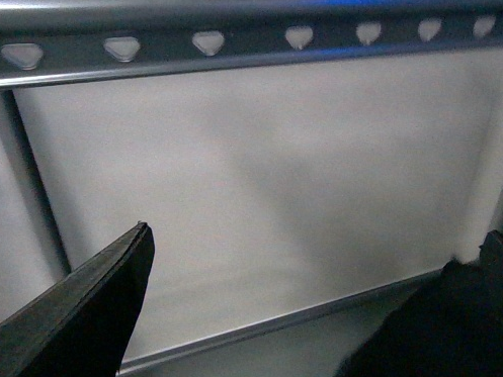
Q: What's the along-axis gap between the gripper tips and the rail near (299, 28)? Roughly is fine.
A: It's 0.20 meters.
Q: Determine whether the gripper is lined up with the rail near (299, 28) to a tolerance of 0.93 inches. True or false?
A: true
